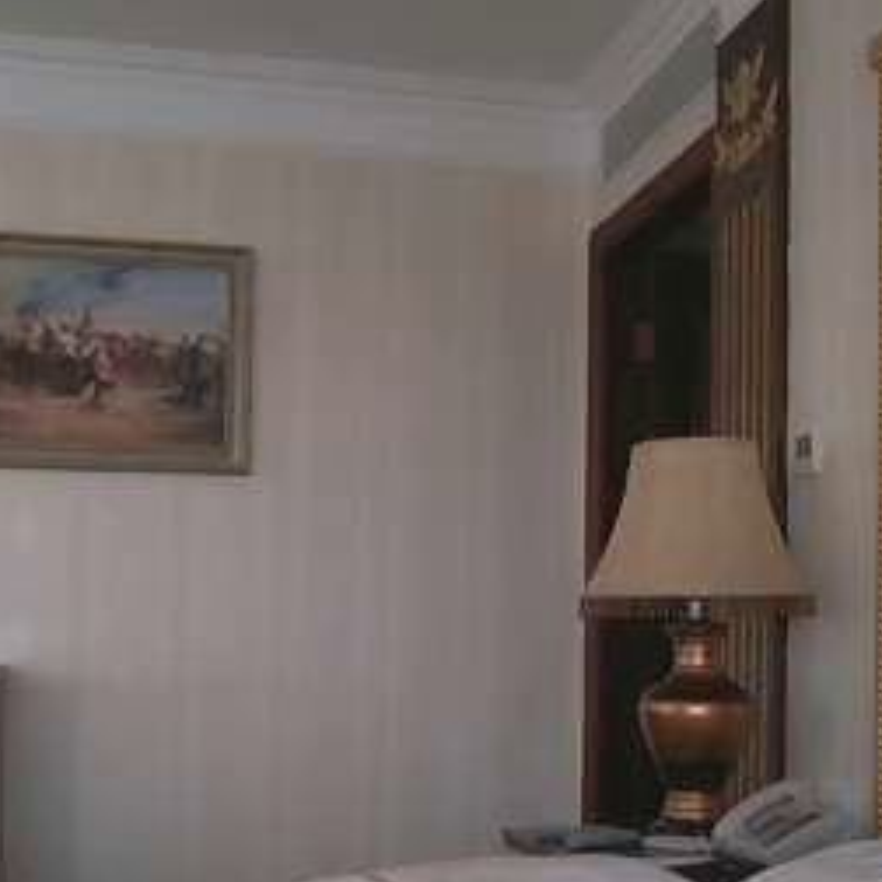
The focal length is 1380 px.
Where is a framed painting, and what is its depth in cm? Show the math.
Pixel: (92, 355)
Edges: (89, 466), (99, 239)
Apparent size = √((99 - 89)² + (466 - 239)²) = 227 px
Actual size ≈ 60.4 cm
Distance = focal length × actual size / apparent size = 1380 × 60.4 / 227 = 367.2 cm
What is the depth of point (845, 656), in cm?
246.6
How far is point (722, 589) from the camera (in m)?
2.409
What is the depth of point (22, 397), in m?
3.566
